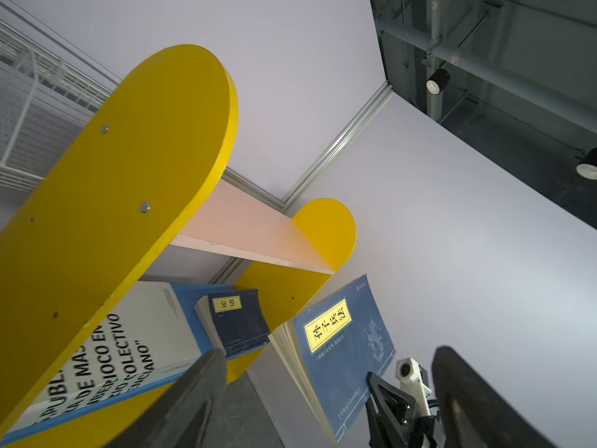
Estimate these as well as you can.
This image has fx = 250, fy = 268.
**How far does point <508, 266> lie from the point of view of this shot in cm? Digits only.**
60.8

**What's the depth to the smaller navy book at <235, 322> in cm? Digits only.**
62.2

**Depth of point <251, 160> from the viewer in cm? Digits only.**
72.1

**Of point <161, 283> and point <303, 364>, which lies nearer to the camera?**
point <303, 364>

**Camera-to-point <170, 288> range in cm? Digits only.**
52.1

